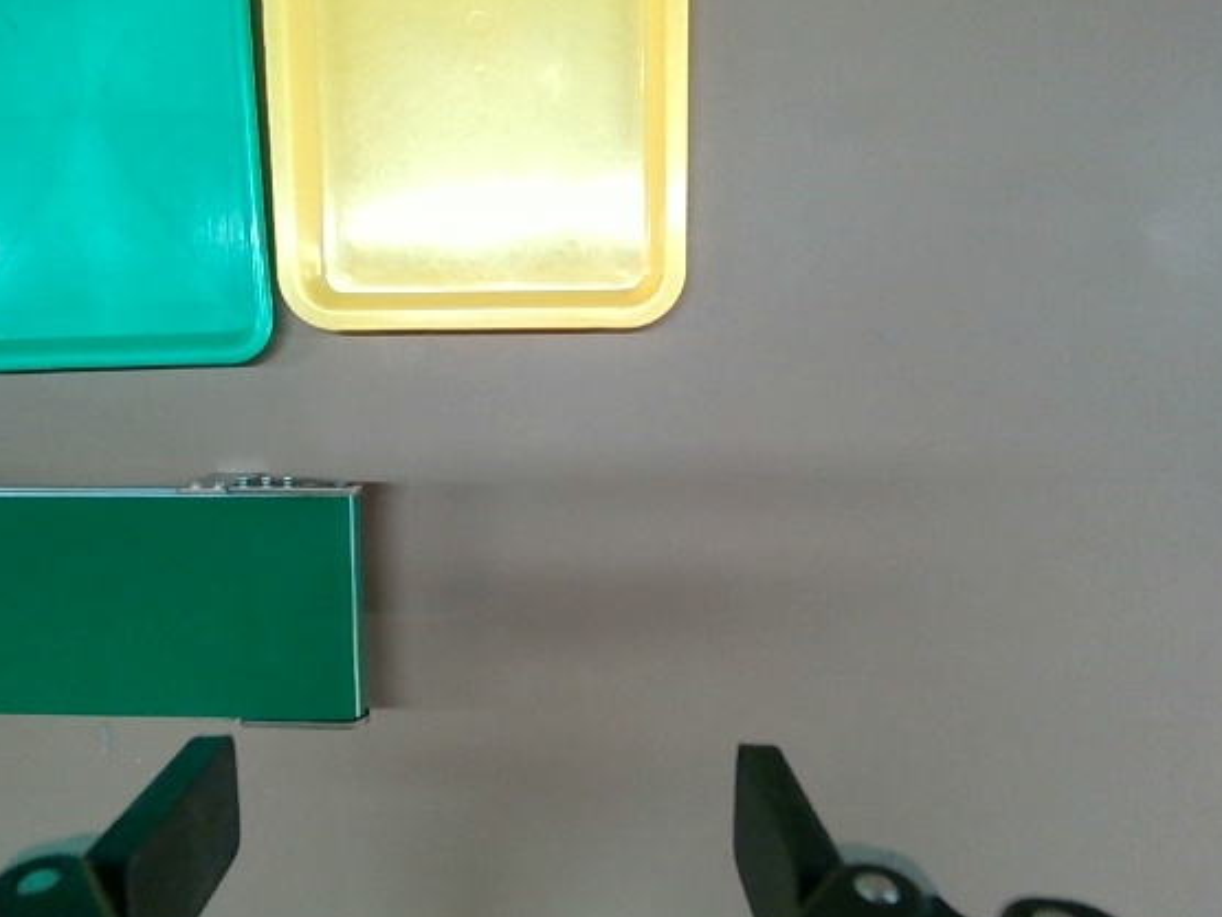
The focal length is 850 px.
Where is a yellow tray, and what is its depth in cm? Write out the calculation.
Pixel: (480, 78)
Edges: (269, 126), (684, 126)
Span in pixels = 684 − 269 = 415 px
True span ≈ 26.3 cm
Distance from the camera = focal length × true span ÷ span in pixels = 850 × 26.3 ÷ 415 = 53.9 cm
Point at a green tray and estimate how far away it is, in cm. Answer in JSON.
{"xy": [64, 82], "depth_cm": 56.4}
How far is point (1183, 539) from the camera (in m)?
0.58
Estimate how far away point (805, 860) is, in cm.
11.4
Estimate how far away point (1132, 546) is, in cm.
58.6
